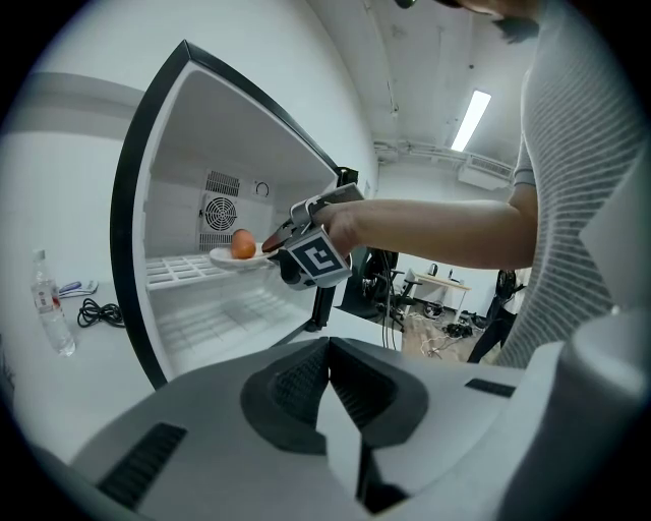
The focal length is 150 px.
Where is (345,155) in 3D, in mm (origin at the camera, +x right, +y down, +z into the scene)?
(222, -1213, 1548)

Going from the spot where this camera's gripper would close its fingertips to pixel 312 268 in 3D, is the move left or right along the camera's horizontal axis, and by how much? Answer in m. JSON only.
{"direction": "left", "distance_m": 0.023}

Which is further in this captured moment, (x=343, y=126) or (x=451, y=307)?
(x=451, y=307)

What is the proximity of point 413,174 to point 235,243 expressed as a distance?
12.373 ft

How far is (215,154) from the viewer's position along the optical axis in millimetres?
246

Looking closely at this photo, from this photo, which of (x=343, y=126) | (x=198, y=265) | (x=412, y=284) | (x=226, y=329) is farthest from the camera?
(x=412, y=284)

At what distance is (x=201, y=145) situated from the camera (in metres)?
0.201

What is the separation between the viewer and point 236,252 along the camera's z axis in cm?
24.1

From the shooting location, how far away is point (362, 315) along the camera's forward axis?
119.0 centimetres

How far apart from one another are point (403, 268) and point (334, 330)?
2985 millimetres

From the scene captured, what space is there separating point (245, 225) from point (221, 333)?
286 millimetres

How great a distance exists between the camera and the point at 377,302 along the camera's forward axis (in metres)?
2.190

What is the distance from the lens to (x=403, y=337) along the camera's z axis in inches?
70.03

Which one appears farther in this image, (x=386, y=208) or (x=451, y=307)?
(x=451, y=307)

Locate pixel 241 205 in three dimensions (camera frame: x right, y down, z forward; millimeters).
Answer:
(-229, -152, 373)

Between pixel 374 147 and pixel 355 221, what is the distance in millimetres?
3278

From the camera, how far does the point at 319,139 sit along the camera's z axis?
42.82 inches

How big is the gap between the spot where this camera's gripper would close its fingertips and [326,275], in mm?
74

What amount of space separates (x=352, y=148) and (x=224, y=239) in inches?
78.55

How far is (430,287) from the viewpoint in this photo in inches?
114.93

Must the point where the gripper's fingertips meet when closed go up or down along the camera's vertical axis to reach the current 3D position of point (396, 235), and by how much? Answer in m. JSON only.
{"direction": "up", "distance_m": 0.080}

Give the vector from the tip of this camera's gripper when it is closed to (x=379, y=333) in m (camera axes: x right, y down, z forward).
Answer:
(0.186, 0.208, 0.397)

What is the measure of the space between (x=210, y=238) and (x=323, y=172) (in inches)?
12.68

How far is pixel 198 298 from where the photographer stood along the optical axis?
0.317 m

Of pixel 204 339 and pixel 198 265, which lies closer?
pixel 198 265

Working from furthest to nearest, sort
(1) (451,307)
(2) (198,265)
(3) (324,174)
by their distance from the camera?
(1) (451,307)
(3) (324,174)
(2) (198,265)

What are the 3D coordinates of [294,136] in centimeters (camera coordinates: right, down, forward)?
(-5.2, -20.8, 21.3)
